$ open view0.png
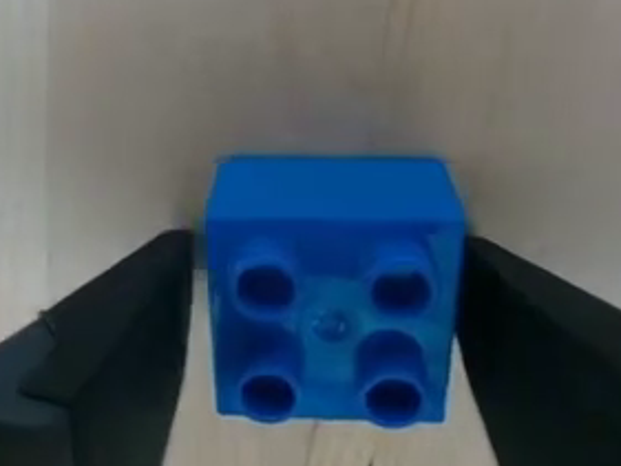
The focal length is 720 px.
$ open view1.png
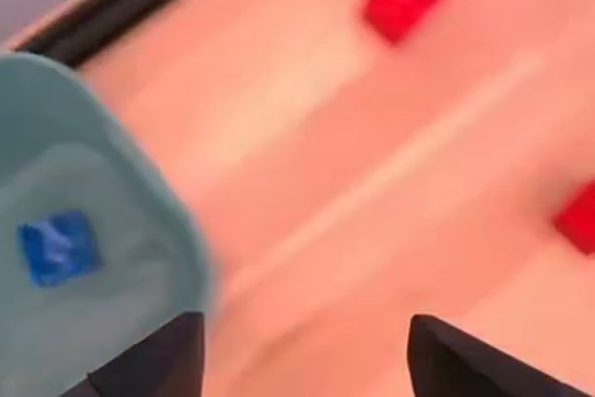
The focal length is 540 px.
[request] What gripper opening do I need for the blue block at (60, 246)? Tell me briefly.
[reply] Best guess: 35 millimetres.
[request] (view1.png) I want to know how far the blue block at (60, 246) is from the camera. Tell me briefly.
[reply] Around 269 millimetres.
